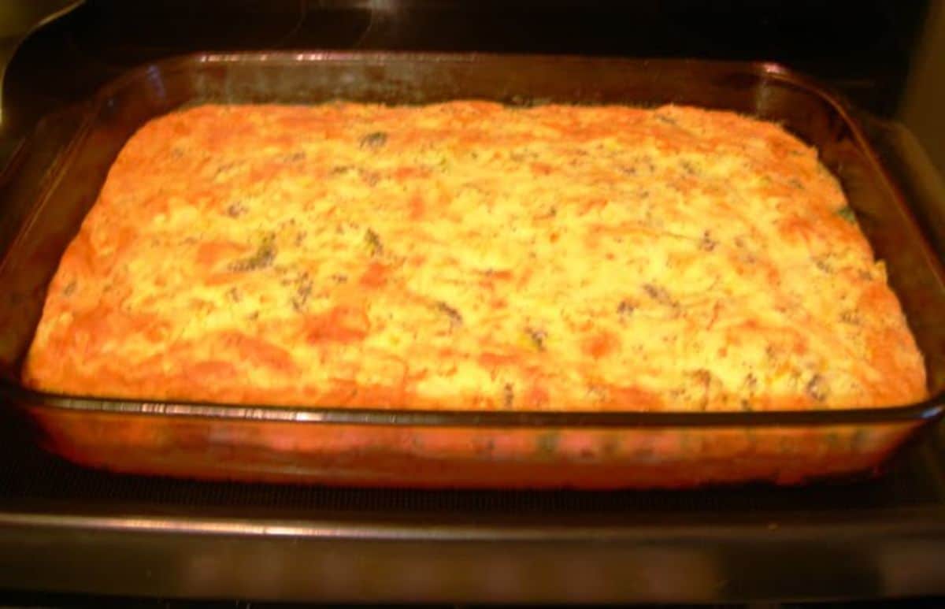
The golden brown crust seen at (473, 268) appears at a camera distance of 496 mm.
Measured end to end, the golden brown crust seen at (473, 268) is approximately 315 mm.
